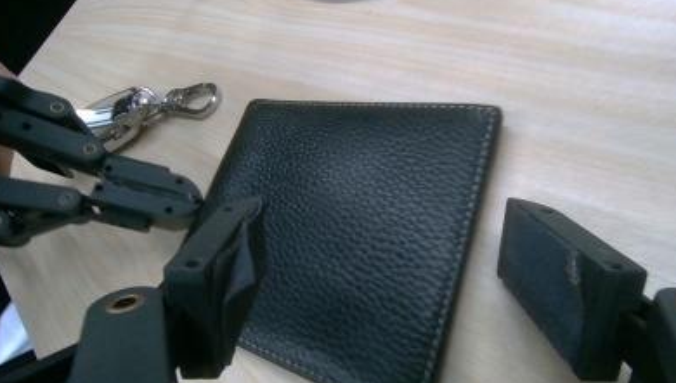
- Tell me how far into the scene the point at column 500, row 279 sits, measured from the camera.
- 0.111 meters
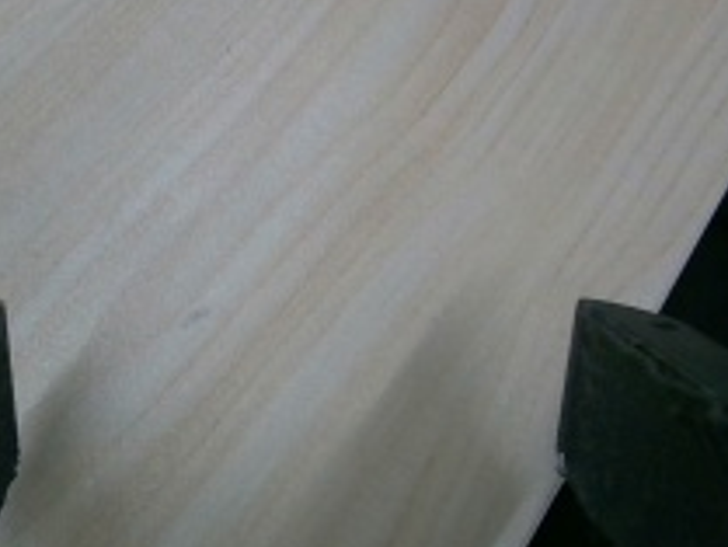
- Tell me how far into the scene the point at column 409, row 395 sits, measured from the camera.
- 0.115 meters
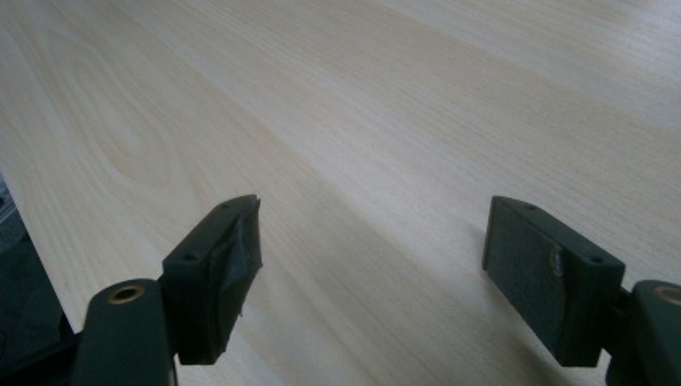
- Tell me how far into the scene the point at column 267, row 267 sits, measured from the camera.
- 0.127 meters
